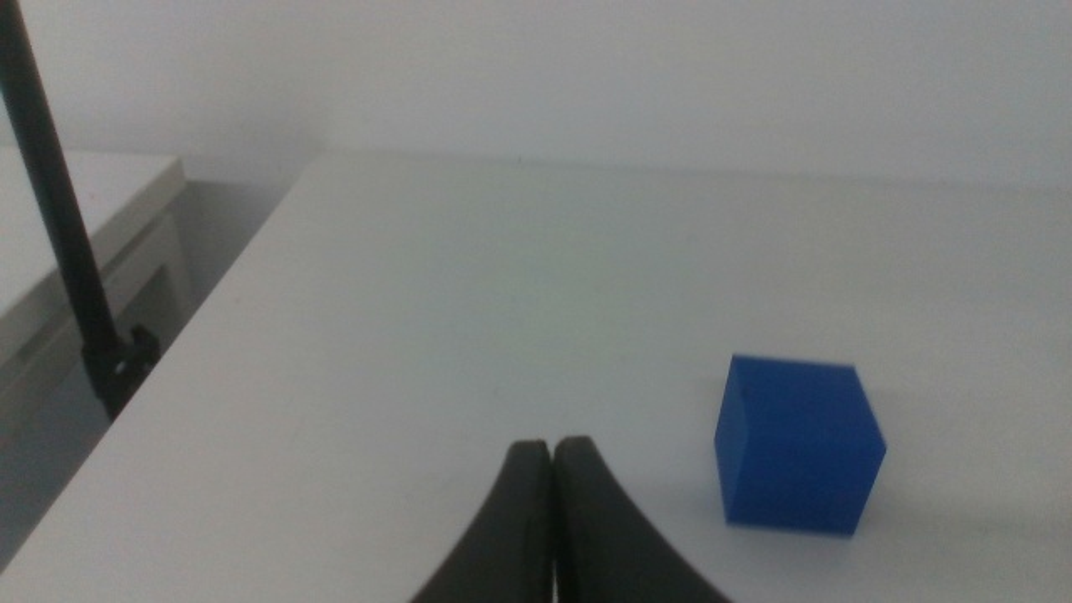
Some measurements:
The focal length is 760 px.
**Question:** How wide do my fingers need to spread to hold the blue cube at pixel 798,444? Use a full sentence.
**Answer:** The real width of the blue cube at pixel 798,444 is roughly 6.7 cm.

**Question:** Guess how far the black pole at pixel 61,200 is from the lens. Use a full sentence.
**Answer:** From the lens, the black pole at pixel 61,200 is about 39.5 cm away.

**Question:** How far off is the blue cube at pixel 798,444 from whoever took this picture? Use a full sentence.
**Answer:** Seen from the camera, the blue cube at pixel 798,444 lies at a depth of 28.1 cm.

